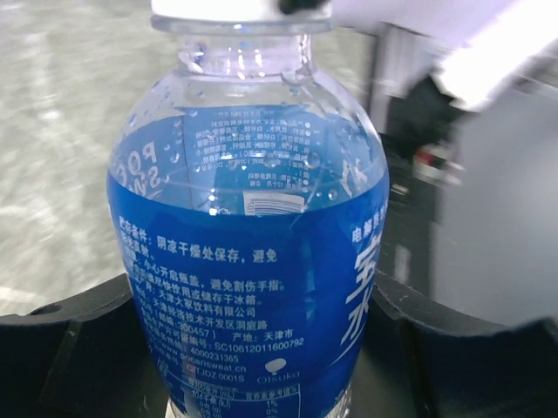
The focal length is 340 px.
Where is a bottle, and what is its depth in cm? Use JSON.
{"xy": [248, 182], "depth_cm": 5.4}
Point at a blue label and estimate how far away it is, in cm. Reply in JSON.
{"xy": [253, 302], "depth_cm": 5.8}
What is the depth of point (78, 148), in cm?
45.1
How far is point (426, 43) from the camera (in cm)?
69.7
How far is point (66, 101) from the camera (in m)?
0.473
